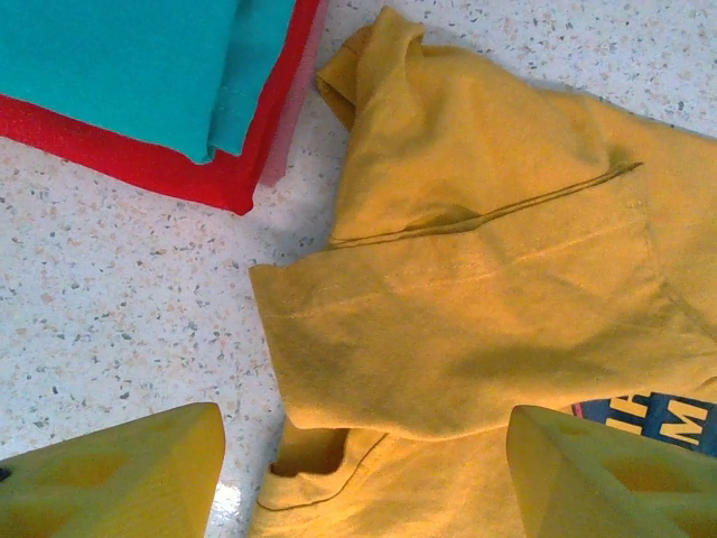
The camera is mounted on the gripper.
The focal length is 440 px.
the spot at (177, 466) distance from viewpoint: 7 centimetres
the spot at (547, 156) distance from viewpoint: 18 centimetres
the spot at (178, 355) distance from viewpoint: 19 centimetres
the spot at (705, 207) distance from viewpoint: 21 centimetres
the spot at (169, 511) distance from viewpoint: 7 centimetres
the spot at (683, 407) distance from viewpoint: 21 centimetres
